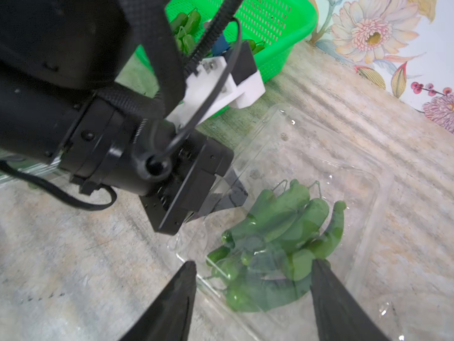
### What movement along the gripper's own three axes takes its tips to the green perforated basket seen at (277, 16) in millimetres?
39 millimetres right / 134 millimetres up / 359 millimetres forward

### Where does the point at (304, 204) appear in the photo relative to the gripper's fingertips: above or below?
above

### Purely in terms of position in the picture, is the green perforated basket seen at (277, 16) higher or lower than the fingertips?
higher

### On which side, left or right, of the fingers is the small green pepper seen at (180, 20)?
left

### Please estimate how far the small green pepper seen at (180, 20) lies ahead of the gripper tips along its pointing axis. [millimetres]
about 393 millimetres

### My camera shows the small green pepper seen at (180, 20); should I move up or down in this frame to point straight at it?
up

